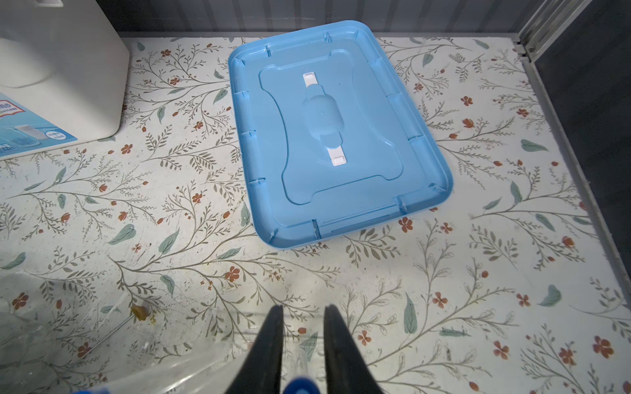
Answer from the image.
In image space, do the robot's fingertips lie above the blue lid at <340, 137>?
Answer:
no
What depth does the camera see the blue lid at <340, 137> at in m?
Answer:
0.31 metres
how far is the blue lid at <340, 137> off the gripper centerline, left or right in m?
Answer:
0.06 metres right
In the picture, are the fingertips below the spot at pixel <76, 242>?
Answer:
yes
